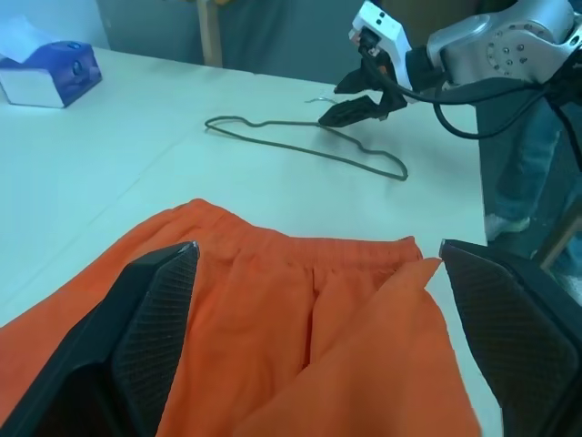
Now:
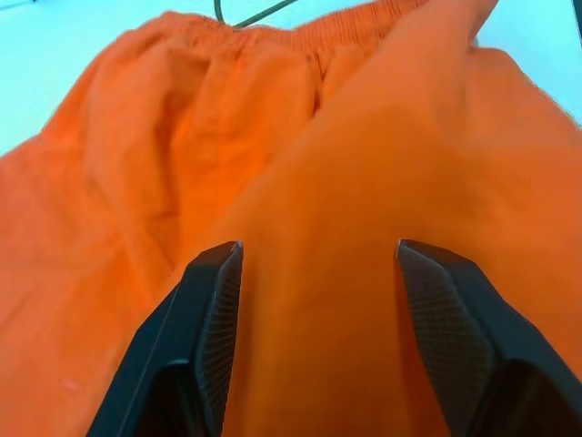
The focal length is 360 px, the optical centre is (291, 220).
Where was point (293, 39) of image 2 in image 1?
[296, 249]
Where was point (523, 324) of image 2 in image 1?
on the gripper
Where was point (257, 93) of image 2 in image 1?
[266, 298]
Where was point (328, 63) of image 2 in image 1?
[320, 282]
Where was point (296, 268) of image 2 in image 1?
out of view
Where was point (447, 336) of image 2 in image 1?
on the gripper
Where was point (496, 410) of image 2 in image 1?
on the gripper
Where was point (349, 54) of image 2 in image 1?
[336, 280]
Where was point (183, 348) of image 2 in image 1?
on the gripper
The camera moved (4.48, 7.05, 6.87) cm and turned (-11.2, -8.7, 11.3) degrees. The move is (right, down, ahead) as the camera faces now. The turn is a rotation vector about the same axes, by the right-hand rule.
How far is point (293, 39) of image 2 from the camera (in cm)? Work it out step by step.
Match in image 1: (296, 249)
Lens distortion: small
With the camera's turn undone = (296, 249) rotated by (11.2, 8.7, -11.3) degrees = (350, 172)
Shift in y = 172 − 39 = 133 px
Pixels from centre = 172 − 220 = -48 px
Depth = (focal length × move down − pixels from centre × move ahead) ÷ shift = (360 × 7.05 − (-48) × 6.87) ÷ 133 = (2538 − (-329.76)) ÷ 133 = 2867.76 ÷ 133 = 21.6 cm
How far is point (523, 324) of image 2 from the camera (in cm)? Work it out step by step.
Match in image 1: it moves with the camera, so can't triangulate
Depth ≈ 6.3 cm
